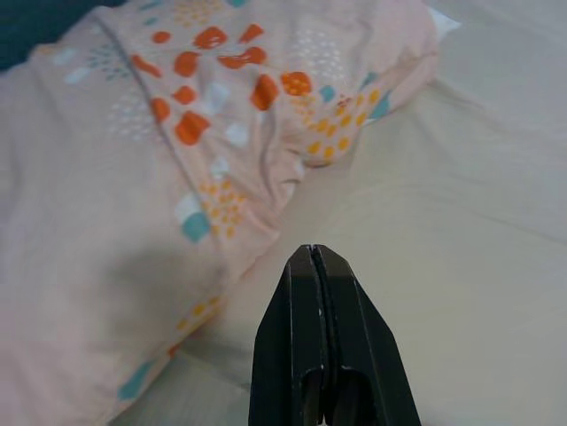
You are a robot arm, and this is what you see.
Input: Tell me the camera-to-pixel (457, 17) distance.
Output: 52.9 centimeters
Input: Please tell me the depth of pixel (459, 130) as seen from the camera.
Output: 41.7 centimeters
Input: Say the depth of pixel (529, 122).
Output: 41.9 centimeters
